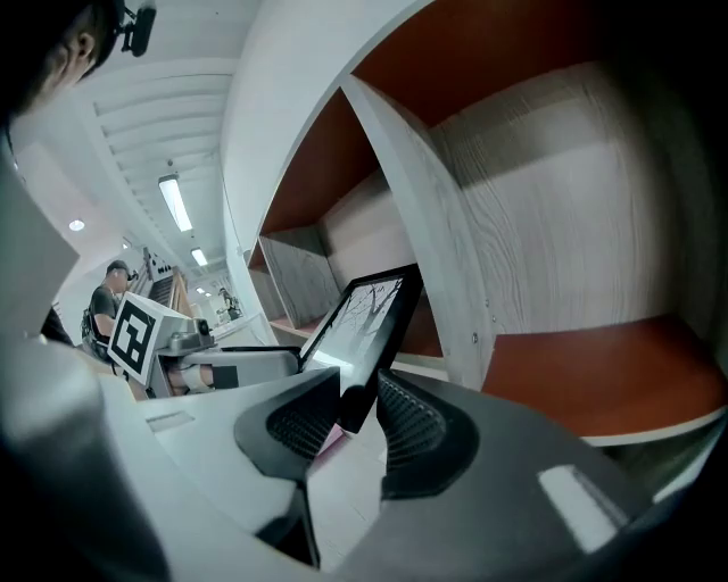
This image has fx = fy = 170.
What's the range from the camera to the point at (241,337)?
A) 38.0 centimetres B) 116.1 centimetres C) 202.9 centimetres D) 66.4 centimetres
B) 116.1 centimetres
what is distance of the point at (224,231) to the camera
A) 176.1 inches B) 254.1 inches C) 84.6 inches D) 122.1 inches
C) 84.6 inches
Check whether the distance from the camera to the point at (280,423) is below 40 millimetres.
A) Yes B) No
B) No
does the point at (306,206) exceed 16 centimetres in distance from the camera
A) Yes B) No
A) Yes
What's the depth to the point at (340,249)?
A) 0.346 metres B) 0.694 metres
A) 0.346 metres
